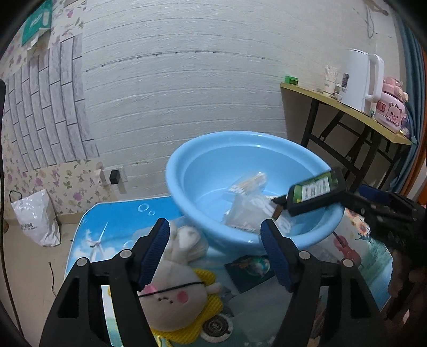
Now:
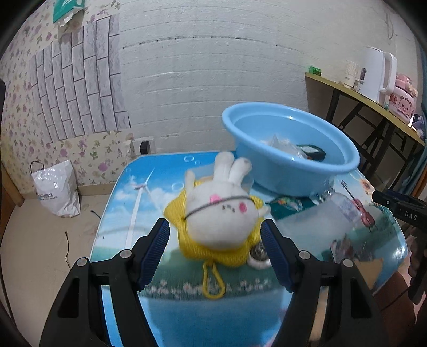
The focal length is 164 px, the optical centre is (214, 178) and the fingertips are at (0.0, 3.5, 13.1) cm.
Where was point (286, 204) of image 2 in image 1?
[248, 267]
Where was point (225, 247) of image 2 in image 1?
[172, 329]
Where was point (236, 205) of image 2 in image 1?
[175, 296]
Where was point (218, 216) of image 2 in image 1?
[155, 309]
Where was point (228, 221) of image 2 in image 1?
[166, 312]
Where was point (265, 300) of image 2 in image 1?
out of view
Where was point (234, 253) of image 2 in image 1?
[184, 330]
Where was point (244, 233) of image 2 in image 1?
[191, 317]
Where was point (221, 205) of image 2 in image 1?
[157, 298]
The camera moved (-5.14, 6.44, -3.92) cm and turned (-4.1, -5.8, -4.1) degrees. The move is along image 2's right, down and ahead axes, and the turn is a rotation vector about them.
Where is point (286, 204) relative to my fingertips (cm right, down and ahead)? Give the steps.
In image 1: (248, 267)
Lens distortion: too large to triangulate
Depth by eye ≈ 22.3 cm
Right of the camera ≈ 10.5 cm
Down from the camera ≈ 3.8 cm
From the fingertips = (right, down, depth) - fingertips = (10.5, 3.8, 22.3) - (0.0, 3.5, 13.1) = (10.5, 0.3, 9.2) cm
Between the fingers? no
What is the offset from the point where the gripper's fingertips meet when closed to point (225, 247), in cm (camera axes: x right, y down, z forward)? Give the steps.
In image 1: (172, 329)
Lens distortion: too large to triangulate
Depth by eye ≈ 15.6 cm
Right of the camera ≈ 1.1 cm
Down from the camera ≈ 7.1 cm
From the fingertips = (right, down, depth) - fingertips = (1.1, 7.1, 15.6) - (0.0, 3.5, 13.1) = (1.1, 3.6, 2.5) cm
Between the fingers? no
